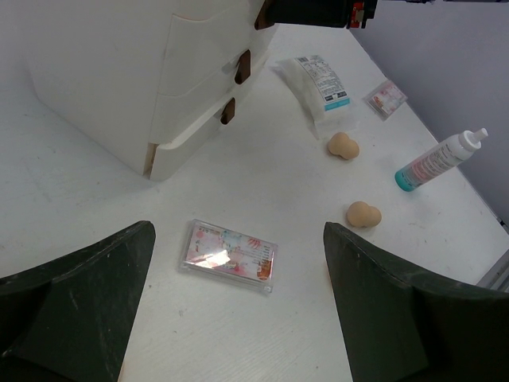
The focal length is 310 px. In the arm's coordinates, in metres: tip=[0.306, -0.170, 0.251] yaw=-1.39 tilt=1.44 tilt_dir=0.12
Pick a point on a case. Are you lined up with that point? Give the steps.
Case: pixel (237, 231)
Spot straight below the gripper: (164, 313)
Offset right in the picture ~ 0.080 m
Offset up in the picture ~ 0.108 m
Picture right, in the arm's axes = (cos(yaw), sin(yaw)) = (cos(-1.39), sin(-1.39)) = (0.180, -0.984)
Picture up, in the arm's axes = (-sin(yaw), cos(yaw)) = (0.984, 0.180)
Move = offset right * picture right + offset up * picture up = 0.080 * (0.180, -0.984) + 0.108 * (0.984, 0.180) = (0.121, -0.059) m
Goal = tip + move = (0.306, -0.170) + (0.121, -0.059) = (0.427, -0.229) m
Distance to move = sqrt(0.121**2 + (-0.059)**2) = 0.135 m
Lined up (within 0.02 m)? 0.135 >= 0.02, so no
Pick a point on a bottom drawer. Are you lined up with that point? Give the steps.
Bottom drawer: pixel (191, 135)
Spot straight below the gripper: (164, 313)
Offset right in the picture ~ -0.007 m (measured in the arm's xy plane; from this camera angle, the point appears right of the landing spot)
Offset up in the picture ~ 0.180 m
Picture right, in the arm's axes = (cos(yaw), sin(yaw)) = (cos(-1.39), sin(-1.39)) = (0.180, -0.984)
Picture up, in the arm's axes = (-sin(yaw), cos(yaw)) = (0.984, 0.180)
Move = offset right * picture right + offset up * picture up = -0.007 * (0.180, -0.984) + 0.180 * (0.984, 0.180) = (0.176, 0.039) m
Goal = tip + move = (0.306, -0.170) + (0.176, 0.039) = (0.482, -0.131) m
Distance to move = sqrt(0.176**2 + 0.039**2) = 0.180 m
Lined up (within 0.02 m)? 0.180 >= 0.02, so no
